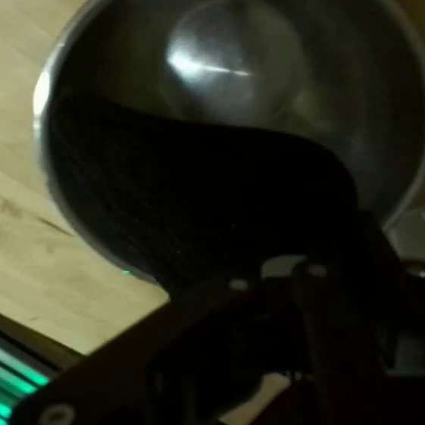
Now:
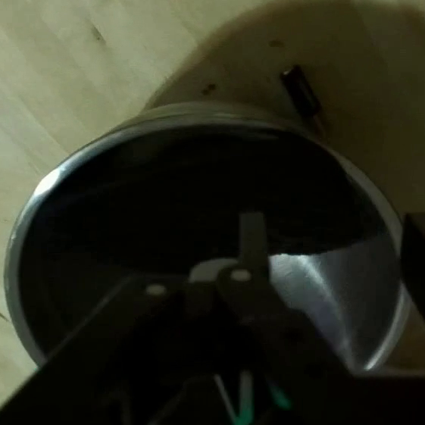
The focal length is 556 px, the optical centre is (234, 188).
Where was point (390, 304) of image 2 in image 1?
[421, 115]
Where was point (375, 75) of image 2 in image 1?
out of view
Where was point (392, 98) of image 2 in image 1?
out of view
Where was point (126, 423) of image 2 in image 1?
on the gripper
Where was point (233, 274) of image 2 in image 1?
on the gripper
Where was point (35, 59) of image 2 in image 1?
out of view
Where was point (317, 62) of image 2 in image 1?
out of view
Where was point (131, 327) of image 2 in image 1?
on the gripper
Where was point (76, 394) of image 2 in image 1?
on the gripper
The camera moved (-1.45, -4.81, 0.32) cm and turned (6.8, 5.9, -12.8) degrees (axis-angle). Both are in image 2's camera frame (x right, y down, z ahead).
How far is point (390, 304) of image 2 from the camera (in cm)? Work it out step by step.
Same point in image 1: (421, 115)
Lens distortion: small
Corrected for the turn = (421, 115) rotated by (-6.8, -5.9, 12.8) degrees = (363, 218)
Shift in y = 218 - 304 = -86 px
Pixels from centre = 218 - 188 = 30 px
Depth = (focal length * move down - pixels from centre * move ahead) / shift = (556 * (-4.81) - 30 * 0.32) / (-86) = (-2674.36 - 9.6) / (-86) = -2683.96 / (-86) = 31.2 cm
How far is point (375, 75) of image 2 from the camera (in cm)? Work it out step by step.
Same point in image 1: out of view, so can't triangulate
Depth by eye: about 35.9 cm
